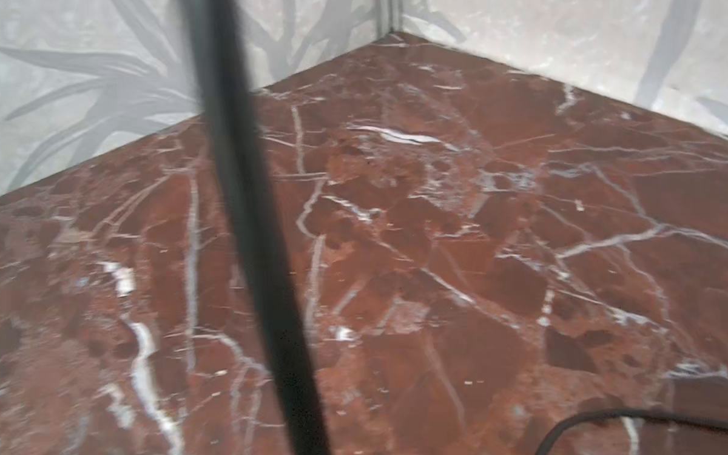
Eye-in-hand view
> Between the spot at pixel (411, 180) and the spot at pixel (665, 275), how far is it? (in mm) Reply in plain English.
The real-world distance between the spot at pixel (665, 275) and the spot at pixel (411, 180) is approximately 189 millimetres.
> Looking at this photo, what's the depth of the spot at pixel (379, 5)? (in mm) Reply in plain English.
The spot at pixel (379, 5) lies at roughly 669 millimetres from the camera.
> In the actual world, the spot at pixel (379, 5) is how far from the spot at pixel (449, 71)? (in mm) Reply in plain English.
The distance from the spot at pixel (379, 5) to the spot at pixel (449, 71) is 228 millimetres.
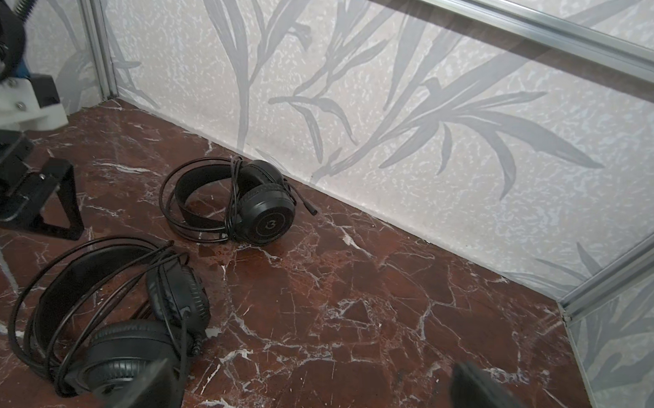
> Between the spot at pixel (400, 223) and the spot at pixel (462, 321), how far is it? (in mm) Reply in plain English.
The real-world distance between the spot at pixel (462, 321) and the spot at pixel (400, 223) is approximately 233 millimetres.
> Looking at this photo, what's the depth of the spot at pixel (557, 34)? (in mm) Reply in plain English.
The spot at pixel (557, 34) lies at roughly 419 millimetres from the camera.
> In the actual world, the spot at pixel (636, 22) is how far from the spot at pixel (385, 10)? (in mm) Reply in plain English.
The distance from the spot at pixel (636, 22) to the spot at pixel (385, 10) is 328 millimetres.
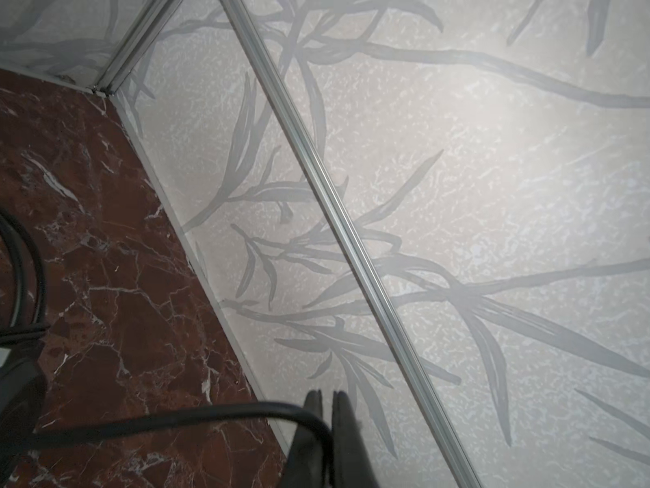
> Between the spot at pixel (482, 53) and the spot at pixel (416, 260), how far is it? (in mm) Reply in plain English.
The real-world distance between the spot at pixel (416, 260) and the spot at pixel (482, 53) is approximately 328 millimetres.
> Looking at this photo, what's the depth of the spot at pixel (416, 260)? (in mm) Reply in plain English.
The spot at pixel (416, 260) lies at roughly 521 millimetres from the camera.
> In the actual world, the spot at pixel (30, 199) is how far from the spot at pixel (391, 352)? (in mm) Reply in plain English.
The distance from the spot at pixel (30, 199) to the spot at pixel (391, 352) is 698 millimetres.
